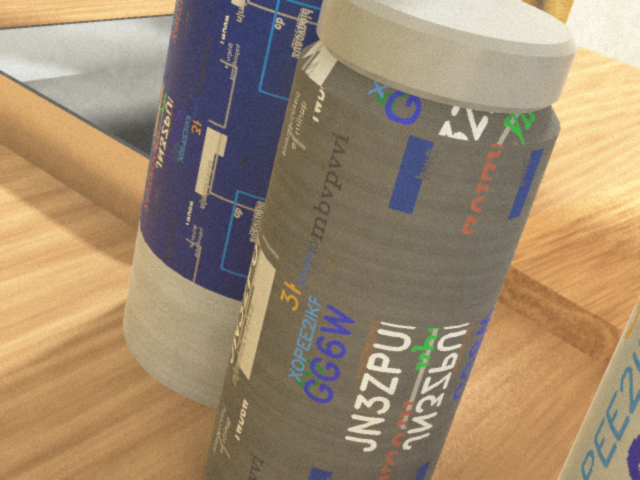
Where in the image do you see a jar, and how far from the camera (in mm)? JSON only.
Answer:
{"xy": [387, 235], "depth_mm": 202}

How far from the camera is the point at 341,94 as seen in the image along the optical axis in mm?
198

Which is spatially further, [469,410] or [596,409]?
[469,410]

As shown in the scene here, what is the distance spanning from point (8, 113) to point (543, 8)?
231 millimetres

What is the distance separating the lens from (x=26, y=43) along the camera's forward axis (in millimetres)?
488

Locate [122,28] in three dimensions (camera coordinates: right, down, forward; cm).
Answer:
(-10.9, -11.7, 53.6)

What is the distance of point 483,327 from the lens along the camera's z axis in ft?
0.751

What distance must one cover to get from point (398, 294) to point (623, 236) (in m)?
0.285

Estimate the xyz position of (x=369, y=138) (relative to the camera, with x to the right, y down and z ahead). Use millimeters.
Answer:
(10, -21, 196)

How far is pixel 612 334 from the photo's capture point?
1.243 feet

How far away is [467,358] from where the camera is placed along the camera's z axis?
0.229 metres

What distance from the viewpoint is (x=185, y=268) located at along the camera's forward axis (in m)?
0.288

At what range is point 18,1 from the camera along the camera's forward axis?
0.624 metres

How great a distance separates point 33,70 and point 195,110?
260 mm

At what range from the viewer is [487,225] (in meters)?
0.205

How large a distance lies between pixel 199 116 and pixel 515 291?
0.186m

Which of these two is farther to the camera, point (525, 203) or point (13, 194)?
point (13, 194)

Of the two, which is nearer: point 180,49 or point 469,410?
point 180,49
